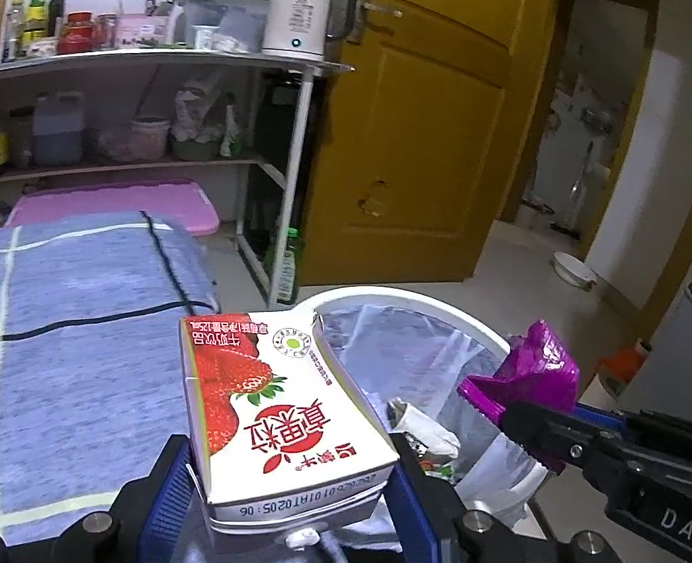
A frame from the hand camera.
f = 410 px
Query: Depth to the wrapper at (536, 369), please. Reply in plain English.
Result: It's about 0.152 metres away.
Query: Does pixel (507, 88) appear closer to the camera than the strawberry milk carton at (274, 409) in this picture? (Y/N)
Result: N
Query: depth of the bin at (427, 307)
Reply in plain English.
Result: 0.408 metres or so.
Query: When you look at this photo, can you tell me which of the two, the metal shelf rack at (135, 57) or pixel (126, 512), is positioned farther away from the camera that took it? Reply in plain English.
Result: the metal shelf rack at (135, 57)
Query: Please estimate how far pixel (507, 88) lies from the metal shelf rack at (135, 57). Reply in plain English.
Result: I'd say 1.197 metres.
Query: Relative to the camera, is pixel (489, 57) farther off than the kettle at (304, 15)? (Y/N)
Result: Y
Query: When you look at this photo, can you tell me which of the two, pixel (612, 208) or the yellow door at (427, 104), is positioned farther away from the camera that took it? Reply in plain English.
Result: Pixel (612, 208) is further away.
Query: Give me the direct distance from the wrapper at (536, 369) to the kettle at (304, 15). Reply in plain English.
Result: Around 0.903 metres.
